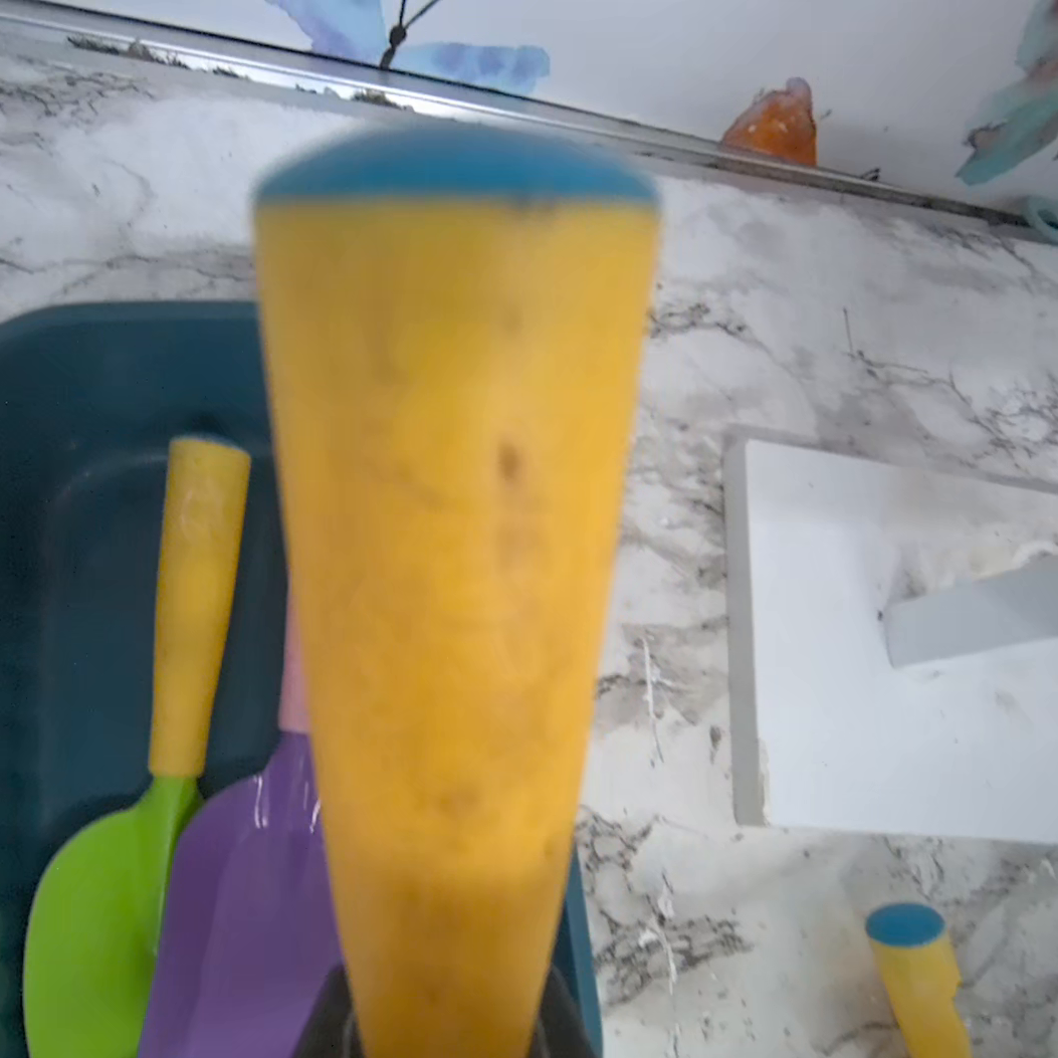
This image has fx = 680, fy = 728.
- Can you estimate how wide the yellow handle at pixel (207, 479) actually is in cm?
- 2.2 centimeters
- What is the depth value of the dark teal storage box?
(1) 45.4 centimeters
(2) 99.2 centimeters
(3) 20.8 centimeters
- (3)
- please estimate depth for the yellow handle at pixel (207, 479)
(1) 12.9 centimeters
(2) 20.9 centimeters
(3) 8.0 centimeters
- (2)
